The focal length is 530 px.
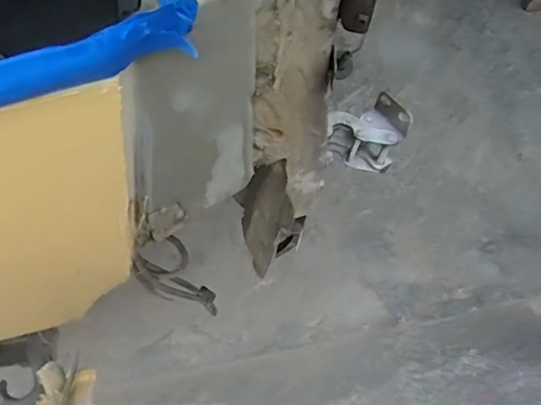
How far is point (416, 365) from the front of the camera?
131.2 centimetres

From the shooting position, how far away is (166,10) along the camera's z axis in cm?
23.6

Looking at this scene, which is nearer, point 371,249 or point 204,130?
point 204,130

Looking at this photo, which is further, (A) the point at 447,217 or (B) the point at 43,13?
(A) the point at 447,217

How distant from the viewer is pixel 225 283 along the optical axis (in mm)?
1344

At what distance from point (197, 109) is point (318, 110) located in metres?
0.280

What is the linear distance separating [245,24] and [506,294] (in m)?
1.320

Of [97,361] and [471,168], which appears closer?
[97,361]

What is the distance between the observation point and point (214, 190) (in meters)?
0.391

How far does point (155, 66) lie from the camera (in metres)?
0.273

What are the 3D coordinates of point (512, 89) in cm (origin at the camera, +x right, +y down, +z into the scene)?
(77.5, -36.2, 171.1)

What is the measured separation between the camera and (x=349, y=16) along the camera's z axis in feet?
1.591

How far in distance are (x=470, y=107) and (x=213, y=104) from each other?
1541mm

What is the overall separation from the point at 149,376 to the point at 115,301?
196mm

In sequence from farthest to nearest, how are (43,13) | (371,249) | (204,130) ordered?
(371,249) > (204,130) > (43,13)

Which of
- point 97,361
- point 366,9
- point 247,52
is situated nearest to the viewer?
point 247,52

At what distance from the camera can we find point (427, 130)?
63.69 inches

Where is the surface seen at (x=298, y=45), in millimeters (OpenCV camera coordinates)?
(27, -150, 509)

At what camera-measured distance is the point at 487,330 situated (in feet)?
4.497

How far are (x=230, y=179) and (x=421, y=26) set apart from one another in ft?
5.282

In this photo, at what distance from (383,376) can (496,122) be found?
33.94 inches

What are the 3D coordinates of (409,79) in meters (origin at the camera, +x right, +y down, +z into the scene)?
(0.449, -0.398, 1.725)

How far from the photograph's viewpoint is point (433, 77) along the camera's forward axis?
173.9cm
